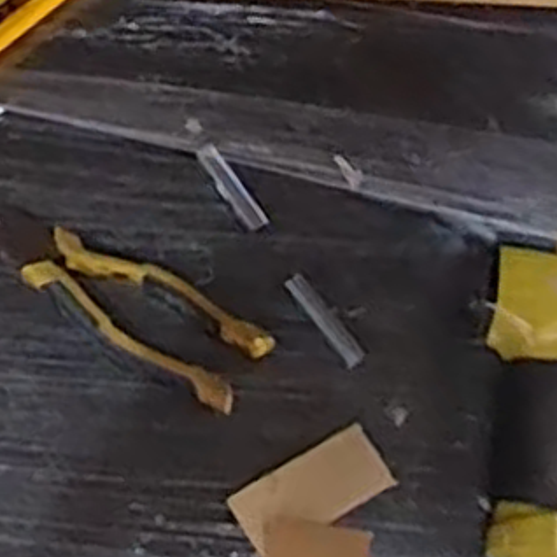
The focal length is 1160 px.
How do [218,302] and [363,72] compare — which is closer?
[218,302]

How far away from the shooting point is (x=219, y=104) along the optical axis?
708mm

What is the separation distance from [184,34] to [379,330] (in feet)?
0.740

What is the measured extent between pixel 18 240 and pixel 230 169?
0.418 ft

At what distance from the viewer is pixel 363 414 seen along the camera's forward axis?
62.7 centimetres

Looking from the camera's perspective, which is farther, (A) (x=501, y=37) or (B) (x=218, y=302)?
(A) (x=501, y=37)

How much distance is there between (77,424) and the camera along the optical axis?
62.0cm

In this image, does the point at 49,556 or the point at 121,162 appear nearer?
the point at 49,556

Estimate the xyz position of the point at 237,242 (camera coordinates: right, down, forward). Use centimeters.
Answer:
(-2.3, -2.0, 66.5)

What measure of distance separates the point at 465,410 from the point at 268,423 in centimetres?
10.7

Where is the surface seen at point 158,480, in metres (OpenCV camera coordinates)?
(-0.063, 0.106, 0.609)

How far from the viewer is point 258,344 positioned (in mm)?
627

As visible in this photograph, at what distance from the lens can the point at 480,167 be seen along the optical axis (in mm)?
692

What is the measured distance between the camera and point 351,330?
64.7 centimetres

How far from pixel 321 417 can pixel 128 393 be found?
0.342 ft

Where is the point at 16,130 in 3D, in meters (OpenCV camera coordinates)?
(-0.153, -0.086, 0.693)

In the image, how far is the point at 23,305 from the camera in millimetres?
645

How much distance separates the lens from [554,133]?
0.703 metres

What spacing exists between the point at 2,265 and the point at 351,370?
20.2cm

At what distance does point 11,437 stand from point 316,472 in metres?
0.162

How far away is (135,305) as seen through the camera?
641 millimetres
